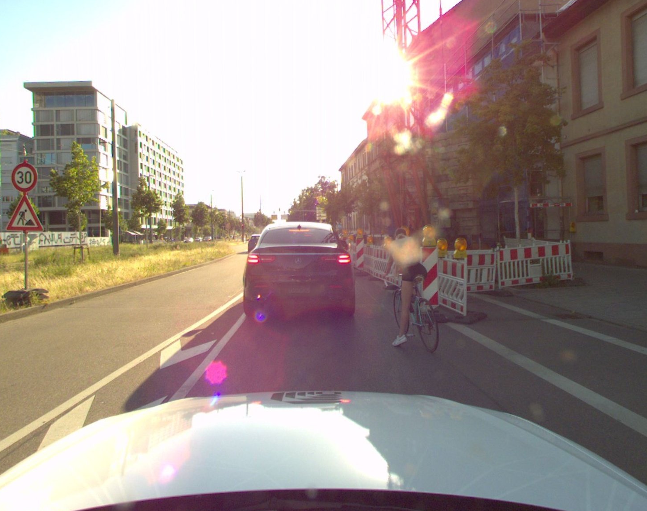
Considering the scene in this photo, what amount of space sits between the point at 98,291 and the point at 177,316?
3639mm

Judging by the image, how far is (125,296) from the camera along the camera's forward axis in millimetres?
10197

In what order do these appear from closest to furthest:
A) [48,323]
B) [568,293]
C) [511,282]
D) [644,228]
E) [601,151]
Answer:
[48,323], [568,293], [511,282], [644,228], [601,151]

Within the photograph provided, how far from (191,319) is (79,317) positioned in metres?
2.18

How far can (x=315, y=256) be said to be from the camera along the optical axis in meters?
7.10

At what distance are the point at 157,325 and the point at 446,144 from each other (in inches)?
529

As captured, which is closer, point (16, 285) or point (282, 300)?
point (282, 300)

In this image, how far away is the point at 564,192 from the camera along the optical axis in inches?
634

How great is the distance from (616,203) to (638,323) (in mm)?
8165

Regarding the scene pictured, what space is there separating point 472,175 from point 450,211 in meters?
3.74

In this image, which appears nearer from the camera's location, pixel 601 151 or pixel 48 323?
pixel 48 323

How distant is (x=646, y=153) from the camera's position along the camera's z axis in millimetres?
12723

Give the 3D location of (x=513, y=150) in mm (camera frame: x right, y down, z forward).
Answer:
(4764, -2652, 11066)

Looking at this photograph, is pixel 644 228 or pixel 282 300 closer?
pixel 282 300

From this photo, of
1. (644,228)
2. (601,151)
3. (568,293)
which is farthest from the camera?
(601,151)

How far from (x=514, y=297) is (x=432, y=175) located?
822 centimetres

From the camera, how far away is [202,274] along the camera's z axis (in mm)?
15685

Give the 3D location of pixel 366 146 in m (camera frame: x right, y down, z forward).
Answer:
(4.95, -13.19, 52.13)

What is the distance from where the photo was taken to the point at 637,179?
13.0 metres

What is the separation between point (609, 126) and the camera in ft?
45.2

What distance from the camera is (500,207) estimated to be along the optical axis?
57.2 ft

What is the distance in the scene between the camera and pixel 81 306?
8904mm

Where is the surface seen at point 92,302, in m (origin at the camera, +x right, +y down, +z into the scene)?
(-5.15, 1.02, 9.35)
